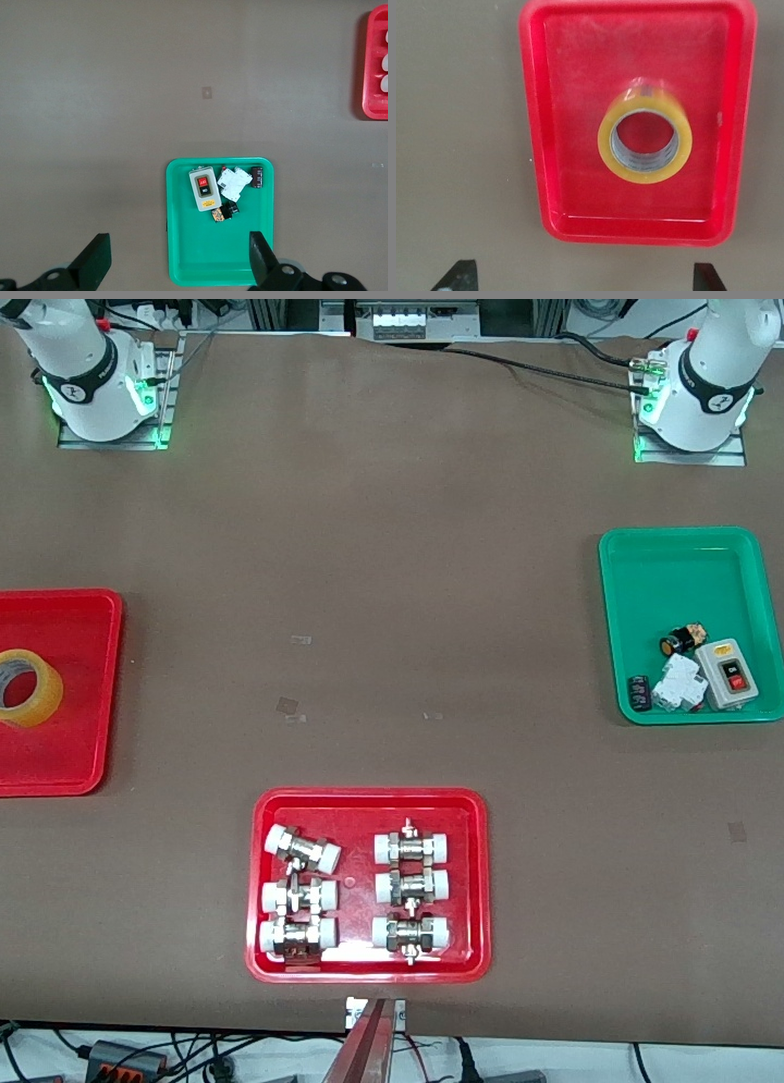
Give the depth of the spot at pixel 744,41 relative to the camera.
A. 22.5 inches B. 15.6 inches
Answer: B
Looking at this photo, what's the depth of the spot at pixel 415,284?
A. 26.0 inches B. 13.2 inches C. 3.4 inches D. 6.7 inches
Answer: A
Work out how far the tray floor at 583,98 is from the camera's viewpoint.
A. 26.6 inches B. 13.3 inches C. 18.8 inches
Answer: C
I'm wondering how far the tray floor at 583,98 is from the spot at pixel 639,103.
A. 3.6 inches B. 2.1 inches C. 5.9 inches D. 9.8 inches
Answer: A
When you look at this picture and think about how far things are from the camera, which would you say is nearer, the spot at pixel 639,103 or the spot at pixel 501,255?
A. the spot at pixel 639,103 B. the spot at pixel 501,255
Answer: A
What's the depth of the spot at pixel 699,252 in this frame?
A. 14.3 inches B. 21.5 inches C. 32.3 inches
Answer: B
